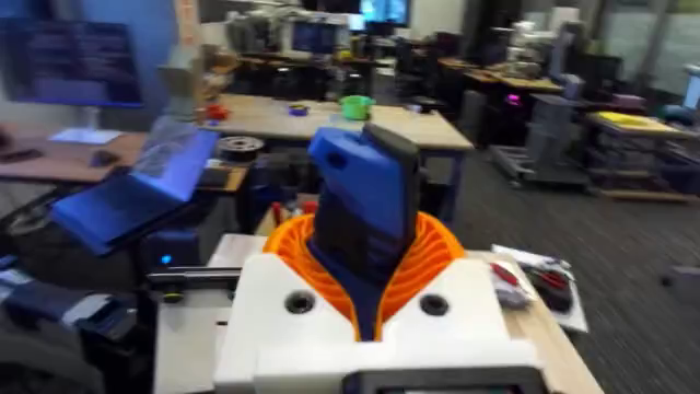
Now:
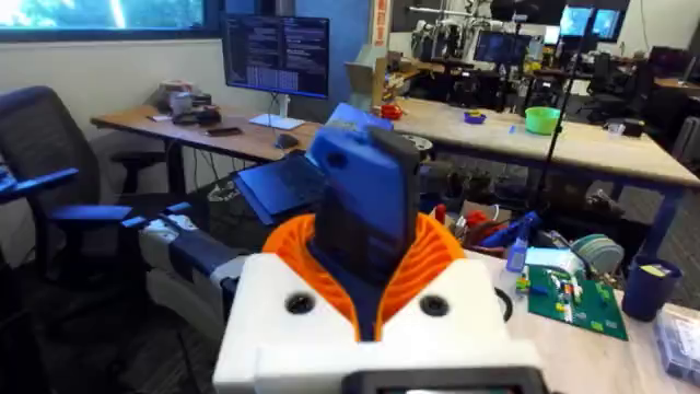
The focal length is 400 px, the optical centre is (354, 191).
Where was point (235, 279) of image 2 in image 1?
[89, 318]
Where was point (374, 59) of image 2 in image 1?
[189, 60]
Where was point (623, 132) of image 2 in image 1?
[420, 111]
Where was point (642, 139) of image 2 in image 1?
[434, 116]
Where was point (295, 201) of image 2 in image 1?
[129, 225]
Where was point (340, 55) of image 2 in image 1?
[149, 56]
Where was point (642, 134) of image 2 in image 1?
[433, 111]
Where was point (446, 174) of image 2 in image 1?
[284, 165]
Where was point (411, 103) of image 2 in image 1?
[236, 101]
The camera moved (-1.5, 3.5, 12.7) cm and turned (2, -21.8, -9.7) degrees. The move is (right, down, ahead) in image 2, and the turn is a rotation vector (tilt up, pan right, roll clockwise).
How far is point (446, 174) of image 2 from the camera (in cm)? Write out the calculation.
Match in image 1: (284, 165)
Lens distortion: small
With the camera's turn undone = (284, 165) rotated by (-2, 21.8, 9.7) degrees = (442, 181)
Disparity in y = 181 - 174 = 7 px, too small to triangulate
Depth ≈ 274.2 cm
